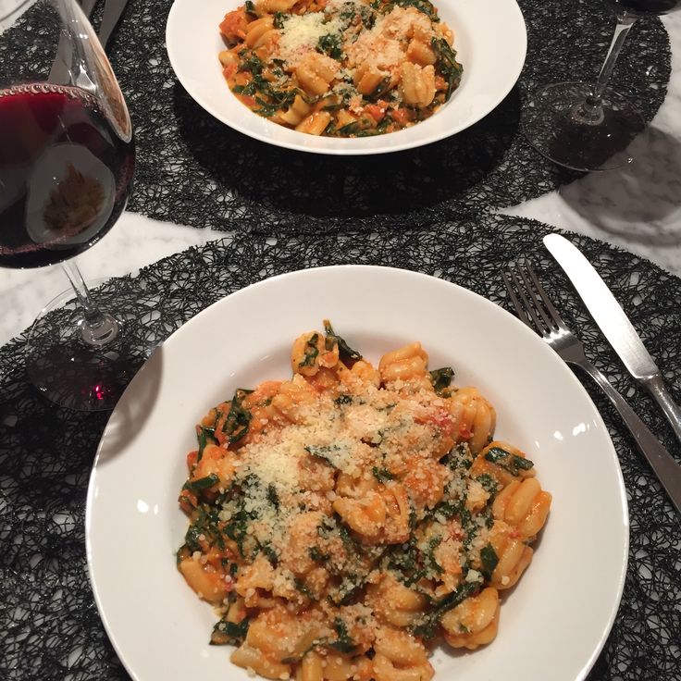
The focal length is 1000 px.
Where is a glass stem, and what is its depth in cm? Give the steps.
Pixel: (606, 71)
Edges: (588, 122), (627, 14)
Size in pixels = sqrt((627 - 588)^2 + (122 - 14)^2) = 115 px
Actual size ≈ 7.4 cm
Depth = focal length * actual size / size in pixels = 1000 * 7.4 / 115 = 64.3 cm
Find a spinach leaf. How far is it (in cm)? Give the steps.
Pixel: (442, 608)
Edges: (416, 635), (476, 583)
Size in pixels = sqrt((476 - 416)^2 + (635 - 583)^2) = 79 px
Actual size ≈ 3.5 cm
Depth = focal length * actual size / size in pixels = 1000 * 3.5 / 79 = 44.3 cm
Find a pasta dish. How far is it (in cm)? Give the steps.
Pixel: (354, 517)
Edges: (179, 564), (532, 467)
Size in pixels = sqrt((532 - 179)^2 + (564 - 467)^2) = 366 px
Actual size ≈ 16.9 cm
Depth = focal length * actual size / size in pixels = 1000 * 16.9 / 366 = 46.2 cm
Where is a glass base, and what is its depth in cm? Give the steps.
Pixel: (81, 357)
Edges: (30, 328), (128, 383)
Size in pixels = sqrt((128 - 30)^2 + (383 - 328)^2) = 112 px
Actual size ≈ 6.0 cm
Depth = focal length * actual size / size in pixels = 1000 * 6.0 / 112 = 53.6 cm
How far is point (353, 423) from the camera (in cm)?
48.0
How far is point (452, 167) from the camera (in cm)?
62.6
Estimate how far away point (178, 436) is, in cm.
48.4
